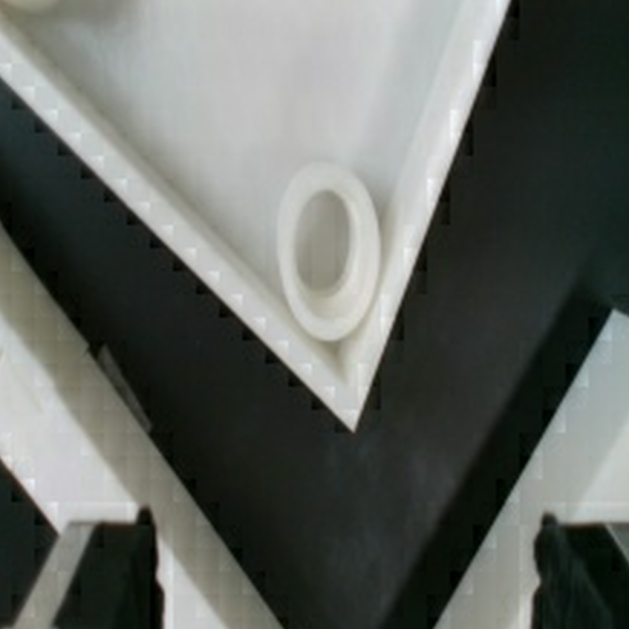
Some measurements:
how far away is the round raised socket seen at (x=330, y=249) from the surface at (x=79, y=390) 9.2cm
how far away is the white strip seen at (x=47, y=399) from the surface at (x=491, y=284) 16.2cm
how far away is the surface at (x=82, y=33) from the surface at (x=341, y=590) 15.4cm
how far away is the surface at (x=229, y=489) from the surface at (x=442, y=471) 8.8cm
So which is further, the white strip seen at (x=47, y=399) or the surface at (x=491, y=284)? The surface at (x=491, y=284)
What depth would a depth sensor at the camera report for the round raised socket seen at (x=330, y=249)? 17.2cm
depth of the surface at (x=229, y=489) 18.2cm
